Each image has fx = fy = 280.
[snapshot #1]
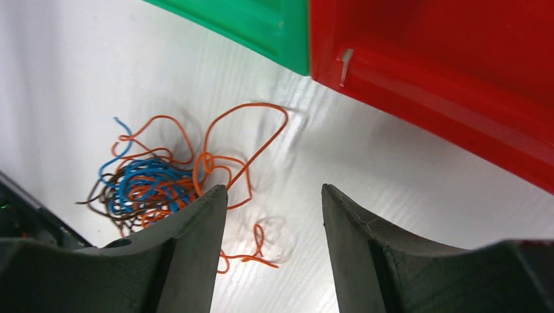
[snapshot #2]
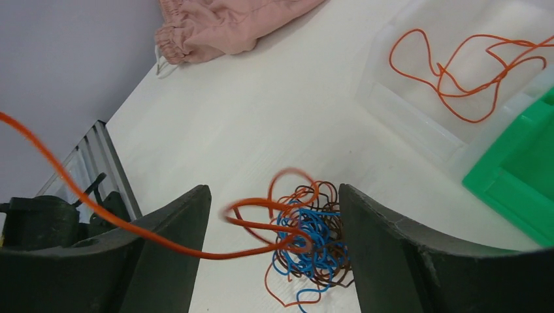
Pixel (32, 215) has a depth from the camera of 30.3 cm.
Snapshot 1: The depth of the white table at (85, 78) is 25.1 cm.
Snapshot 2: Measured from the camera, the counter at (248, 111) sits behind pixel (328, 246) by 15.3 cm.
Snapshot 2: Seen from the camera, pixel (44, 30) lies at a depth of 46.4 cm.
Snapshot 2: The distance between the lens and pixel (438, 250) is 6.4 cm.
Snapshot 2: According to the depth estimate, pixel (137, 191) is 44.7 cm from the camera.
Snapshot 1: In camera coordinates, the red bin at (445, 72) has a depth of 10.6 cm.
